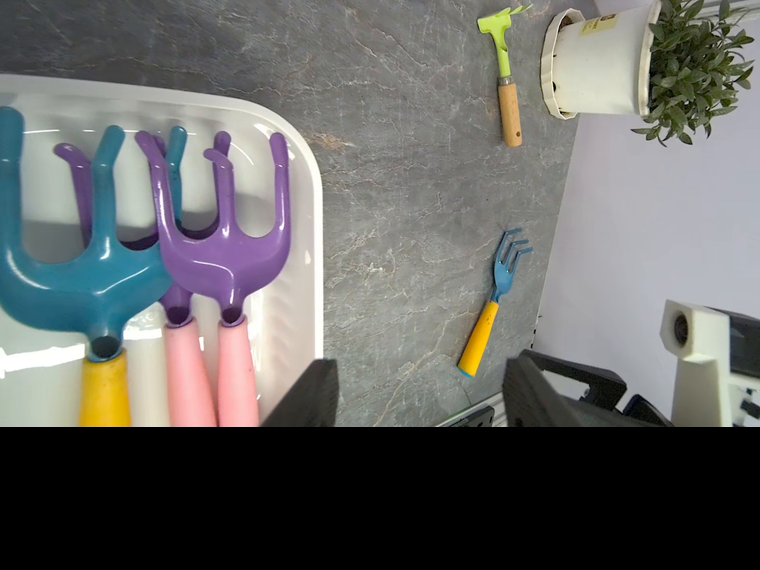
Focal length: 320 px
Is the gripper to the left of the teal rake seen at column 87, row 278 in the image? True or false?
false

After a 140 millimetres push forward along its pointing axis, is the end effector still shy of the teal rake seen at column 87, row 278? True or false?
false

